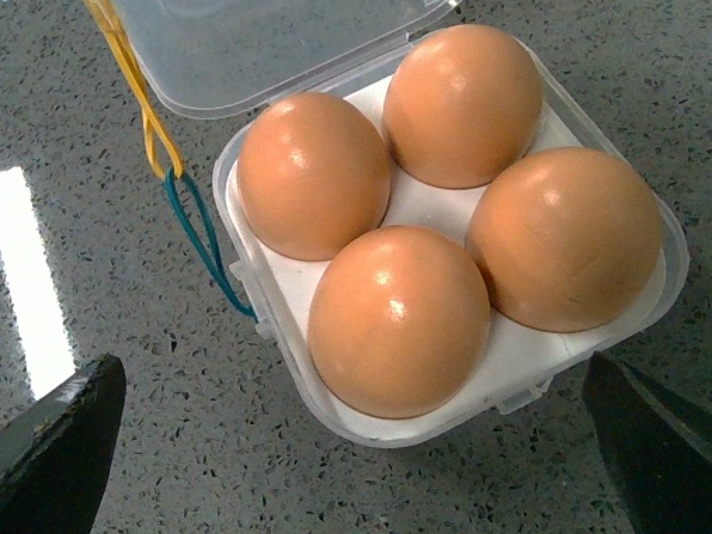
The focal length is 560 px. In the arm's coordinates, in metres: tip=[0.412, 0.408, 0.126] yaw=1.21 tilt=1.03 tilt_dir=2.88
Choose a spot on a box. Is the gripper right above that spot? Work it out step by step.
Box: at (527, 366)
Going straight down, the gripper lands at: (353, 410)
Error right in the image ≈ 0.042 m
Error up in the image ≈ 0.011 m
Image right, in the arm's axes = (cos(yaw), sin(yaw)) = (cos(1.21), sin(1.21)) = (0.353, 0.936)
Image up, in the arm's axes = (-sin(yaw), cos(yaw)) = (-0.936, 0.353)
Move = error right * image right + error up * image up = 0.042 * (0.353, 0.936) + 0.011 * (-0.936, 0.353) = (0.005, 0.043) m
Goal = tip + move = (0.412, 0.408) + (0.005, 0.043) = (0.417, 0.451) m
Length of the move = sqrt(0.005^2 + 0.043^2) = 0.043 m
Lined up (within 0.02 m)? 0.043 >= 0.02, so no
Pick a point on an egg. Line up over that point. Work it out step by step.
Egg: at (399, 319)
Going straight down, the gripper lands at: (353, 410)
Error right in the image ≈ 0.011 m
Error up in the image ≈ 0.015 m
Image right, in the arm's axes = (cos(yaw), sin(yaw)) = (cos(1.21), sin(1.21)) = (0.353, 0.936)
Image up, in the arm's axes = (-sin(yaw), cos(yaw)) = (-0.936, 0.353)
Move = error right * image right + error up * image up = 0.011 * (0.353, 0.936) + 0.015 * (-0.936, 0.353) = (-0.010, 0.016) m
Goal = tip + move = (0.412, 0.408) + (-0.010, 0.016) = (0.402, 0.424) m
Length of the move = sqrt((-0.010)^2 + 0.016^2) = 0.019 m
Lined up already (within 0.02 m)? 0.019 < 0.02, so yes
